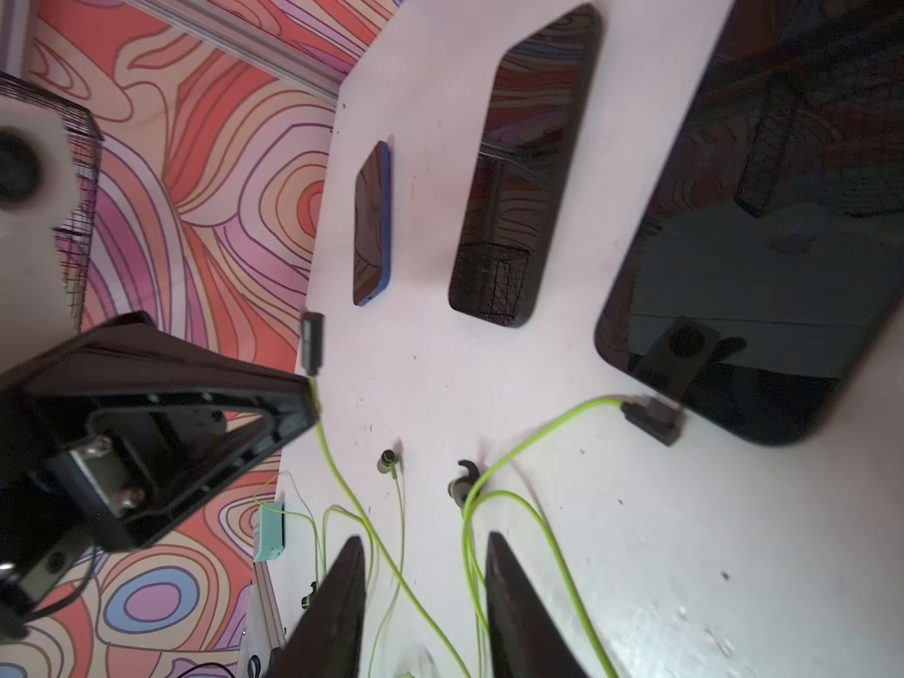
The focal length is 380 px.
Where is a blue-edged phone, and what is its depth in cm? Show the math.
Position in the image: (375, 175)
Edges: (371, 299), (373, 149)
Size in pixels = sqrt((373 - 371)^2 + (299 - 149)^2) = 150 px
True size: about 15.3 cm
Depth = focal length * true size / size in pixels = 380 * 15.3 / 150 = 38.8 cm
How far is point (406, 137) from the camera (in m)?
0.362
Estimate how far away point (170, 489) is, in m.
0.140
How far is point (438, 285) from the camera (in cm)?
27.8
